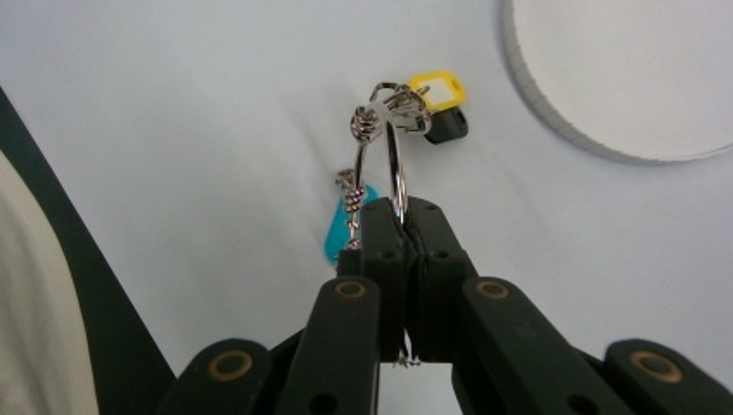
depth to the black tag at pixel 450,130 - 204 mm.
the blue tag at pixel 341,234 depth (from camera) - 212 mm.
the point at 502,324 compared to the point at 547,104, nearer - The point at 502,324.
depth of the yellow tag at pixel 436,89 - 200 mm.
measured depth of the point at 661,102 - 202 mm.
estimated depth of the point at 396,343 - 80 mm.
